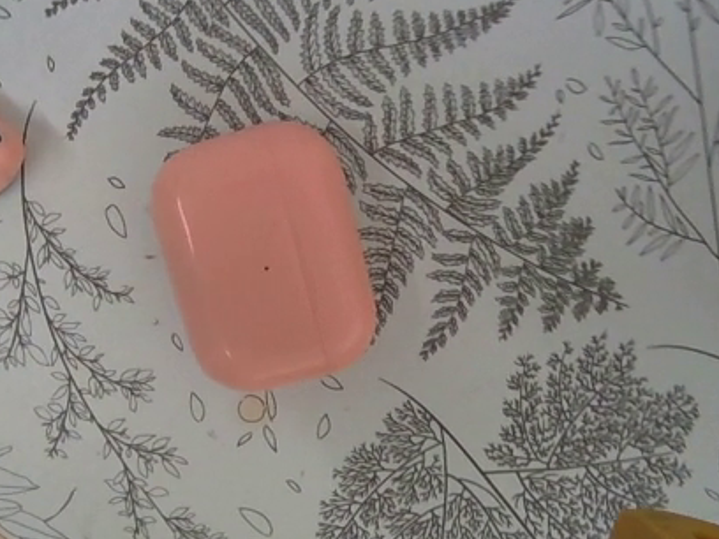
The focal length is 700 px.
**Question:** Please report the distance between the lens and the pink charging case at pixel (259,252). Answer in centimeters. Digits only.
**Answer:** 15.2

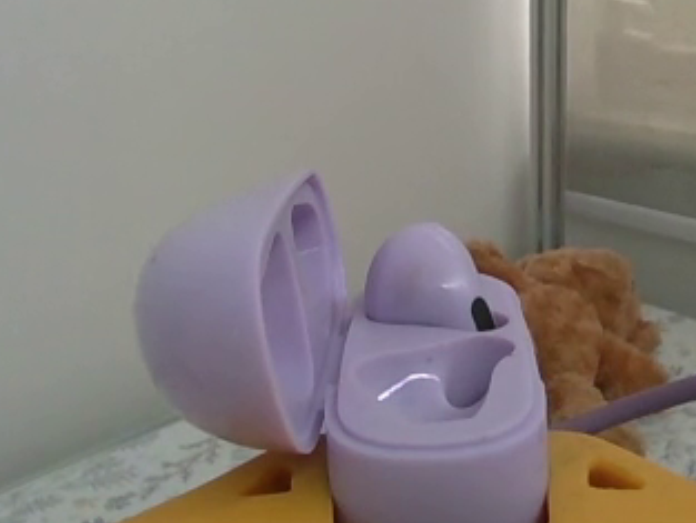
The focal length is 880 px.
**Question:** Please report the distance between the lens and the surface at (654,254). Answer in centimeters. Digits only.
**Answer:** 100.7

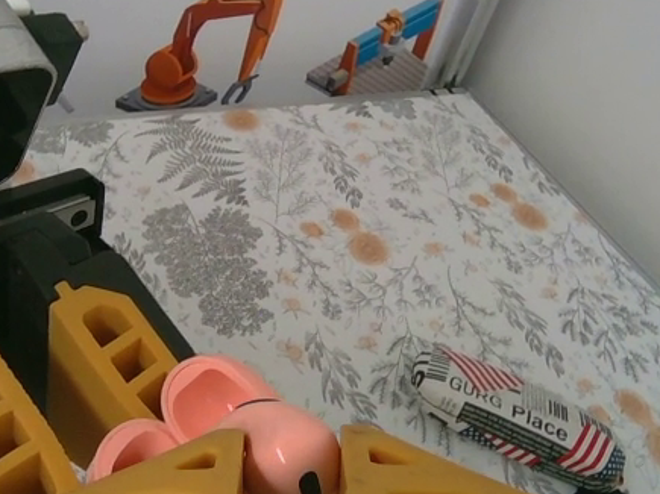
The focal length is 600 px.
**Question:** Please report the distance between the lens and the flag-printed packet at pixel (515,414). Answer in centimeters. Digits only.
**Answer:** 43.6

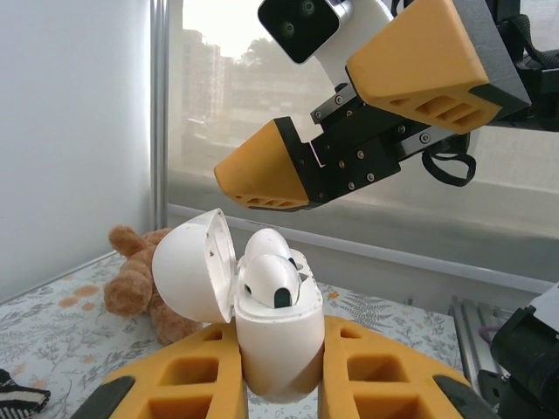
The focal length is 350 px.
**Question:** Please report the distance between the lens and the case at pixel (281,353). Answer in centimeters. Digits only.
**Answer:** 7.1

